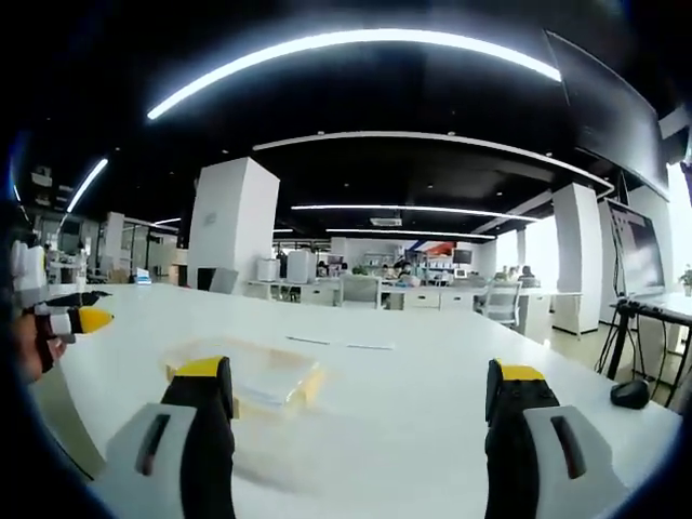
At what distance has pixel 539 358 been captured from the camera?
40.4cm

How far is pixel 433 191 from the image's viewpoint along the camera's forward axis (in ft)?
15.599

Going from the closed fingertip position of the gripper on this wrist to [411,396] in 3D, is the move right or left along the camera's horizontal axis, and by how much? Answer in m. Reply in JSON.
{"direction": "right", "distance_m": 0.075}

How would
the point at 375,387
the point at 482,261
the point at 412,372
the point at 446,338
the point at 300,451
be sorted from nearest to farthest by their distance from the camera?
the point at 300,451 < the point at 375,387 < the point at 412,372 < the point at 446,338 < the point at 482,261

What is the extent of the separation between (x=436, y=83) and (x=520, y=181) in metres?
3.054

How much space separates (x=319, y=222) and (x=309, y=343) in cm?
572.8

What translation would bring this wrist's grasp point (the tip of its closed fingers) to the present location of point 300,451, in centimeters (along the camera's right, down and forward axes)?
(-7.7, 15.3, 5.4)

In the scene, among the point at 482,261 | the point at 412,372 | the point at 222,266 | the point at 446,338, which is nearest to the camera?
the point at 412,372

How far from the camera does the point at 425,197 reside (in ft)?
16.709

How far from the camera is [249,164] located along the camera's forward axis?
2963mm

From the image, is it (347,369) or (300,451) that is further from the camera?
(347,369)

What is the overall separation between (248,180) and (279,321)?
9.812 ft

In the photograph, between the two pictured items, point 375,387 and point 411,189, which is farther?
point 411,189

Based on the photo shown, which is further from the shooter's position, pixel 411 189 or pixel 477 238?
pixel 477 238

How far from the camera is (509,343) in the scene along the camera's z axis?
0.554 m

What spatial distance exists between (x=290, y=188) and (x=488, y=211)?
16.976 feet

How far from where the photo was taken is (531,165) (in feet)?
9.629

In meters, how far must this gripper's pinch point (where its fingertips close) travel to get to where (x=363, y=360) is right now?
0.396

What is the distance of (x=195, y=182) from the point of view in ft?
10.445

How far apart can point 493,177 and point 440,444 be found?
4775 mm

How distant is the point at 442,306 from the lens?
2.459 m

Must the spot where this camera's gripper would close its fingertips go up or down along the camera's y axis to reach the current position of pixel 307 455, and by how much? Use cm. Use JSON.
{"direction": "down", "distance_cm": 15.3}

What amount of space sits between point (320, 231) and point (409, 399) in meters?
5.961

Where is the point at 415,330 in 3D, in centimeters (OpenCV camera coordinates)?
(20.1, 23.7, 77.0)

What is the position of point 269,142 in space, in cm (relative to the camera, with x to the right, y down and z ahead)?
(-134.0, -182.1, 286.9)

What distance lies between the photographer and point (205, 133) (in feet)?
7.603

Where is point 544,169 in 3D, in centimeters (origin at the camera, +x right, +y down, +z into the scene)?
(342.1, -174.9, 288.6)
